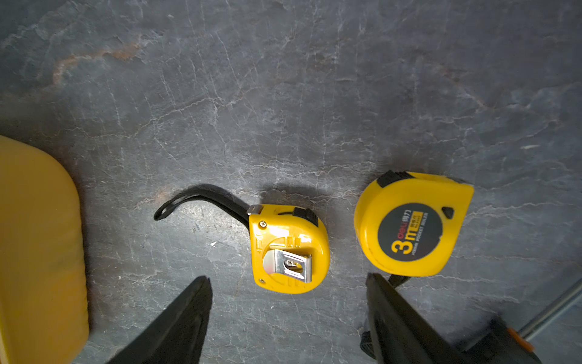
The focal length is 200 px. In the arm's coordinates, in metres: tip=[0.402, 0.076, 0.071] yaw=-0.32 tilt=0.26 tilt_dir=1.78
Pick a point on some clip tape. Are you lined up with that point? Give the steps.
Clip tape: pixel (288, 251)
Going straight down, the gripper lands at: (296, 245)
Offset right in the image: about -0.006 m
Offset up in the image: about -0.005 m
Image right, in the arm's axes = (cos(yaw), sin(yaw)) = (cos(-0.32), sin(-0.32)) = (0.949, -0.315)
Image up, in the arm's axes = (-sin(yaw), cos(yaw)) = (0.315, 0.949)
Move = offset right * image right + offset up * image up = -0.006 * (0.949, -0.315) + (-0.005) * (0.315, 0.949) = (-0.007, -0.003) m
Goal = tip + move = (0.402, 0.076) + (-0.007, -0.003) = (0.395, 0.073) m
Length of the move = sqrt((-0.007)^2 + (-0.003)^2) = 0.008 m
Lined up (within 0.02 m)? 0.008 < 0.02, so yes
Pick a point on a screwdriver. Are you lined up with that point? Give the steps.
Screwdriver: pixel (503, 344)
Going straight down, the gripper lands at: (296, 245)
Offset right in the image: about 0.140 m
Offset up in the image: about -0.062 m
Image right, in the arm's axes = (cos(yaw), sin(yaw)) = (cos(-0.32), sin(-0.32)) = (0.949, -0.315)
Image up, in the arm's axes = (-sin(yaw), cos(yaw)) = (0.315, 0.949)
Move = offset right * image right + offset up * image up = 0.140 * (0.949, -0.315) + (-0.062) * (0.315, 0.949) = (0.113, -0.103) m
Goal = tip + move = (0.402, 0.076) + (0.113, -0.103) = (0.515, -0.027) m
Length of the move = sqrt(0.113^2 + (-0.103)^2) = 0.153 m
Lined up (within 0.02 m)? 0.153 >= 0.02, so no
